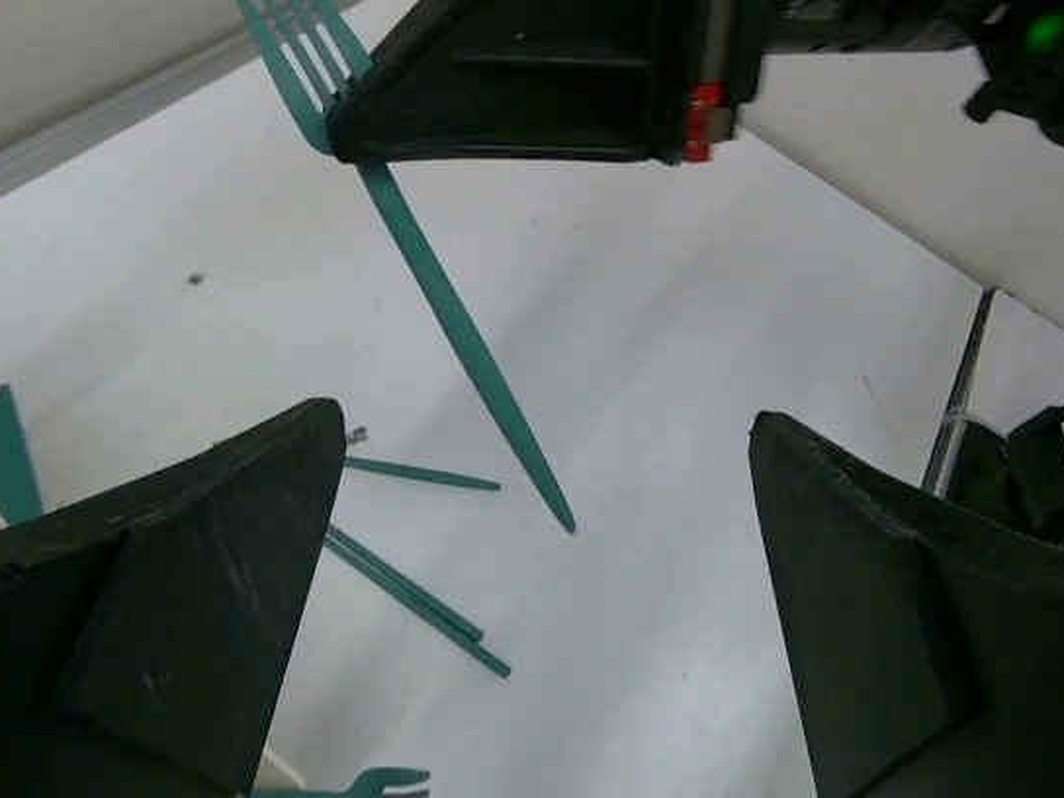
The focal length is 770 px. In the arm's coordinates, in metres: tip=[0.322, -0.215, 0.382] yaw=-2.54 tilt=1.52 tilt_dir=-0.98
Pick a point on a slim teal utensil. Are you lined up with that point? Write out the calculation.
Slim teal utensil: pixel (413, 474)
Going straight down, the gripper lands at: (391, 733)
Gap right in the image ≈ -0.008 m (measured in the arm's xy plane; from this camera angle, the point appears right of the landing spot)
Gap up in the image ≈ 0.157 m
Image right, in the arm's axes = (cos(yaw), sin(yaw)) = (cos(-2.54), sin(-2.54)) = (-0.824, -0.566)
Image up, in the arm's axes = (-sin(yaw), cos(yaw)) = (0.566, -0.824)
Move = gap right * image right + gap up * image up = -0.008 * (-0.824, -0.566) + 0.157 * (0.566, -0.824) = (0.095, -0.125) m
Target = tip + move = (0.322, -0.215) + (0.095, -0.125) = (0.417, -0.340) m
Length of the move = sqrt(0.095^2 + (-0.125)^2) = 0.157 m
Lined up (within 0.02 m)? 0.157 >= 0.02, so no
